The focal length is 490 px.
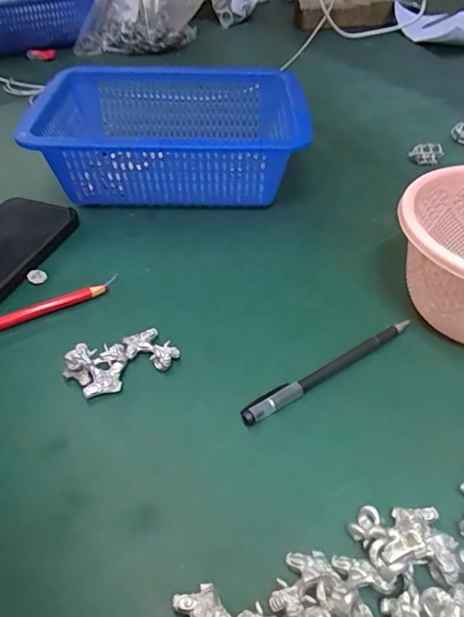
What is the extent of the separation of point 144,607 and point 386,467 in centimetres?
15.3

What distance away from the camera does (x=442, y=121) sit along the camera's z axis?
2.084 ft

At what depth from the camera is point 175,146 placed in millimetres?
409

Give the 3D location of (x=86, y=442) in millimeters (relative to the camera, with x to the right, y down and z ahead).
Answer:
(-91, 84, 310)

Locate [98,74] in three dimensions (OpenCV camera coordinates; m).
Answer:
(-0.141, -0.248, 0.516)

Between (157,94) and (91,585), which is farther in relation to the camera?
(157,94)

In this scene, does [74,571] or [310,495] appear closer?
[74,571]

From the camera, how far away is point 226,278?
41.8 cm

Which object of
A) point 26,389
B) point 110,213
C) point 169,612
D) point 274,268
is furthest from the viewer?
point 110,213

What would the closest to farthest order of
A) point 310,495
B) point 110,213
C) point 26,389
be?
point 310,495 → point 26,389 → point 110,213

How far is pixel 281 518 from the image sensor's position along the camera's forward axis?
0.908 ft

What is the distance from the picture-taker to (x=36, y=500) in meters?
0.283

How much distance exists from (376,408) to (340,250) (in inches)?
6.64

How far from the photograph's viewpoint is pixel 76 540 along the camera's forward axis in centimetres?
26.5

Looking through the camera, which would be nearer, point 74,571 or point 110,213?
point 74,571

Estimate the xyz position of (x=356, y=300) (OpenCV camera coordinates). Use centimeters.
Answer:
(10.1, -0.7, 39.5)

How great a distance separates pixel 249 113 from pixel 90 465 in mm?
428

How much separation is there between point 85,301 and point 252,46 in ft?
2.486

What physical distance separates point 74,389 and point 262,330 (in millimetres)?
142

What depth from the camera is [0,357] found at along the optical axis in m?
0.354

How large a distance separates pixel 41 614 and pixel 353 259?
339 millimetres

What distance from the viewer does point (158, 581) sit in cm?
25.1

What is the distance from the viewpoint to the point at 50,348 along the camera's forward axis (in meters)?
0.361
